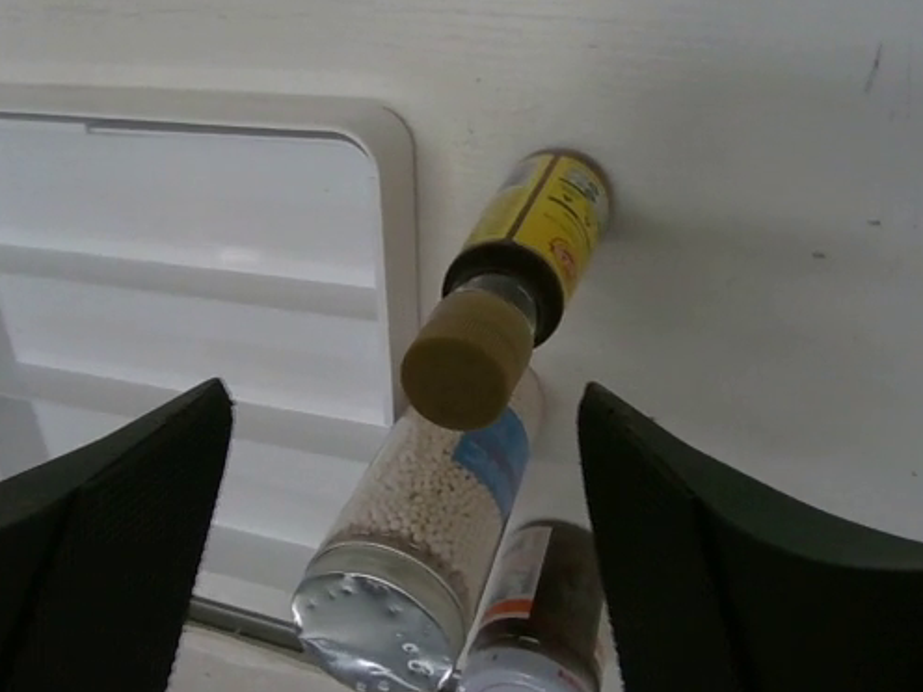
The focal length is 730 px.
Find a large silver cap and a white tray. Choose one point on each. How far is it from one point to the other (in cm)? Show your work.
Large silver cap: at (382, 625), depth ≈ 22.8 cm
White tray: at (121, 248), depth ≈ 38.2 cm
Offset in the image plane ≈ 19.9 cm
Depth offset = 38.2 - 22.8 = 15.4 cm
Distance = √(offset in the image plane² + depth offset²) = √(19.9² + 15.4²) = 25.2 cm
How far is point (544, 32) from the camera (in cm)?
27.7
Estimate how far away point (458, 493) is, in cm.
25.9
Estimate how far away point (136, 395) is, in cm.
42.1
